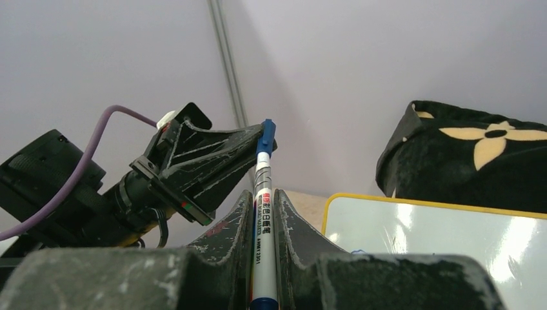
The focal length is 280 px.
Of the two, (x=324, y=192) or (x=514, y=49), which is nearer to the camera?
(x=514, y=49)

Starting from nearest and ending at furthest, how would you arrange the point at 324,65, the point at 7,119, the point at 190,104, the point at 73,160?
1. the point at 73,160
2. the point at 190,104
3. the point at 7,119
4. the point at 324,65

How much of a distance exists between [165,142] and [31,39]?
51.9 centimetres

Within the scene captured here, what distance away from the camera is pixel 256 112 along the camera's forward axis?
0.950m

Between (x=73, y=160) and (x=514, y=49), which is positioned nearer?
(x=73, y=160)

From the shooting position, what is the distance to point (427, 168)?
0.514 metres

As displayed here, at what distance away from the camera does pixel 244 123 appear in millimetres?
984

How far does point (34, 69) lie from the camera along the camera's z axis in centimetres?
54.7

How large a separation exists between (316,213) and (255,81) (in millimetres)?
455

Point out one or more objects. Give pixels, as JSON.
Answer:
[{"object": "single pen", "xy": [264, 226]}]

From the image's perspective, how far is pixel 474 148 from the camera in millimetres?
490

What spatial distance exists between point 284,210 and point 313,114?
74.4cm

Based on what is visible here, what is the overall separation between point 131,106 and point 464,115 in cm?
77.4

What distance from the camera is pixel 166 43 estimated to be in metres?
0.757

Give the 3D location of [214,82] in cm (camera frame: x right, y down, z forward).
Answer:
(-19.0, -23.6, 89.4)

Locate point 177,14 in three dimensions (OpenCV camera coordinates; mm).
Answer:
(-269, -397, 774)

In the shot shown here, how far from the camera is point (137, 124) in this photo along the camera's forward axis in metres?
0.716

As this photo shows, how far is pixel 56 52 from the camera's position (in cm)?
57.2
